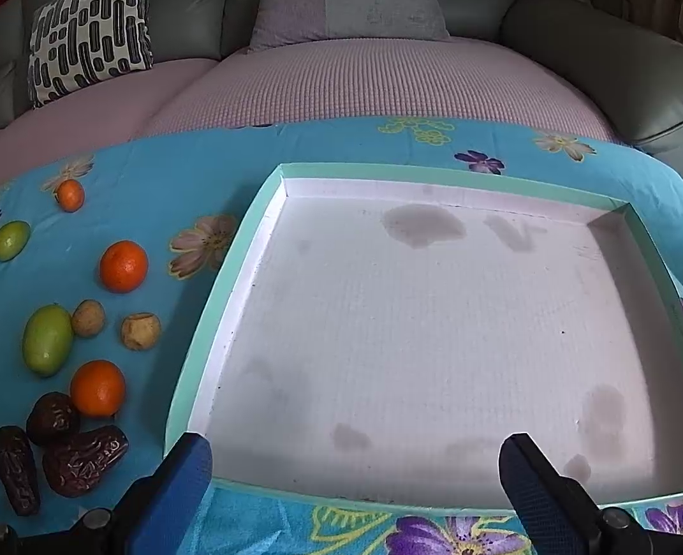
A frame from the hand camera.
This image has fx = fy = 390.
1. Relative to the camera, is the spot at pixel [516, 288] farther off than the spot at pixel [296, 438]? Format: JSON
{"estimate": true}
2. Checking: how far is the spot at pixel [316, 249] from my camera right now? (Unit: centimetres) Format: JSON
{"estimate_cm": 27.1}
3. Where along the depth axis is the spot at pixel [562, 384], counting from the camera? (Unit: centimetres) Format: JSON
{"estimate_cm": 18.9}
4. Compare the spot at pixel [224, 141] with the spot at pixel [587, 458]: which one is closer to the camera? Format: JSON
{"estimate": "spot at pixel [587, 458]"}
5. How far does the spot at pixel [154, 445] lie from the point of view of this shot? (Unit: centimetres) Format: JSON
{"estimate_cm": 18.1}
